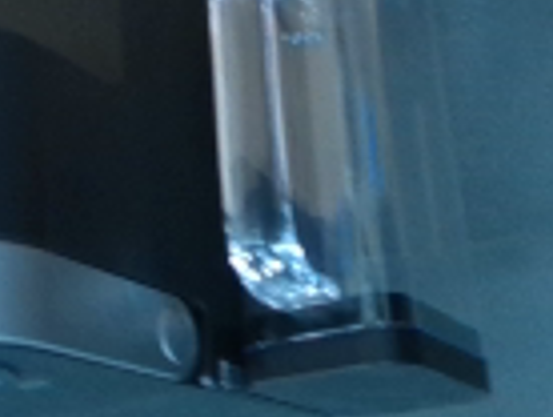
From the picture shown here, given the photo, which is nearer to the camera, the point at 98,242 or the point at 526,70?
the point at 98,242

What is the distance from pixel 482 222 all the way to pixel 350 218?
0.229 metres

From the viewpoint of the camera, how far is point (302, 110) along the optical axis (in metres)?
0.497

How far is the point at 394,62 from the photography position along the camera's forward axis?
55.6 cm

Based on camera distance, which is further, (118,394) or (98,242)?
(118,394)

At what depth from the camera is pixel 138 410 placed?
1.771ft

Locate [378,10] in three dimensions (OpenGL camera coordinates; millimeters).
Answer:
(45, 88, -542)

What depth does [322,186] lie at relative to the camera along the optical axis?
0.494m

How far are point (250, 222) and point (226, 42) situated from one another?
0.078 m

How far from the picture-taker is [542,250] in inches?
27.23

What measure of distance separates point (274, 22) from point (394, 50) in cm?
8.6

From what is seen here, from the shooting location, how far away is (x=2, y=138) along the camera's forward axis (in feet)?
1.357

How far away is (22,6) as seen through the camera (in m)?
0.520

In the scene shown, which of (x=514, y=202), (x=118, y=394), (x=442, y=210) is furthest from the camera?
(x=514, y=202)

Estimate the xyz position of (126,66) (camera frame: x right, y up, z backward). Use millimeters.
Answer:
(-60, 57, -489)

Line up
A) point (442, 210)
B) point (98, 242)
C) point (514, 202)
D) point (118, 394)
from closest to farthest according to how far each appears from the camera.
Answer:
1. point (98, 242)
2. point (118, 394)
3. point (442, 210)
4. point (514, 202)

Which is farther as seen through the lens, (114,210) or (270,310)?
(270,310)

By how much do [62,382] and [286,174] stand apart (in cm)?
11.7

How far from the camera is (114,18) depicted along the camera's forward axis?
19.47 inches

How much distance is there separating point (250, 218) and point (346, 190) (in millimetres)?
49

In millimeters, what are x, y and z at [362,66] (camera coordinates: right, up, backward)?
(37, 61, -527)

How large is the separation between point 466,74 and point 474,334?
0.225m

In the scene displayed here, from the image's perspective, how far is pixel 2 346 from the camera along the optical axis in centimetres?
39.9
